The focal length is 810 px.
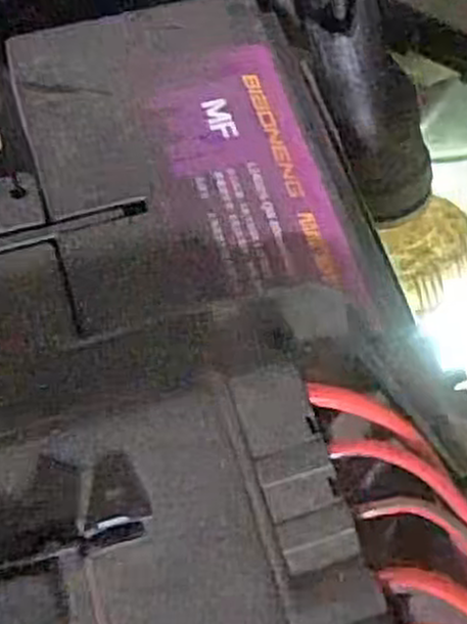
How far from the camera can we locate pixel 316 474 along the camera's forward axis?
208mm

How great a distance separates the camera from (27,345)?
8.85 inches

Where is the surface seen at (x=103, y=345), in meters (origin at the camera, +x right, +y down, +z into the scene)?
(-0.036, 0.009, 0.224)

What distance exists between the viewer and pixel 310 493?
0.677 ft

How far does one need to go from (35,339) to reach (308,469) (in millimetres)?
82

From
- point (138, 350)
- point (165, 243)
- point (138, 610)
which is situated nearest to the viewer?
point (138, 610)

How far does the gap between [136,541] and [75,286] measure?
7.9 centimetres

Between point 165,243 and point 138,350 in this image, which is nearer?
point 138,350

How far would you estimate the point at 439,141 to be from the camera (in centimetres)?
40.0

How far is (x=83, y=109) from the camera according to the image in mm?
262

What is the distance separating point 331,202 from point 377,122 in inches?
2.84

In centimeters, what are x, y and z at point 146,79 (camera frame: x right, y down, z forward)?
(-2.9, -7.8, 26.8)

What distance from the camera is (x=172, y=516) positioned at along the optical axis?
196 mm

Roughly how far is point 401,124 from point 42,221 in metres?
0.151

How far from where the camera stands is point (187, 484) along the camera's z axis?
0.657ft

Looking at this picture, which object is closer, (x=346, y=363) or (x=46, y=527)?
(x=46, y=527)

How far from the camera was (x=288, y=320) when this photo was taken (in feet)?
0.761

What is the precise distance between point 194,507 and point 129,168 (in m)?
0.111

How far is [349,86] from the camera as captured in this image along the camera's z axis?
0.998 feet

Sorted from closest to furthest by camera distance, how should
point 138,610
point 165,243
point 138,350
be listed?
1. point 138,610
2. point 138,350
3. point 165,243

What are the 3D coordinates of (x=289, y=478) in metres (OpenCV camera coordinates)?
(0.014, 0.041, 0.207)

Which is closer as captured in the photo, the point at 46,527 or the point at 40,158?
the point at 46,527

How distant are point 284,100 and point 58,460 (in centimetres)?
14.1
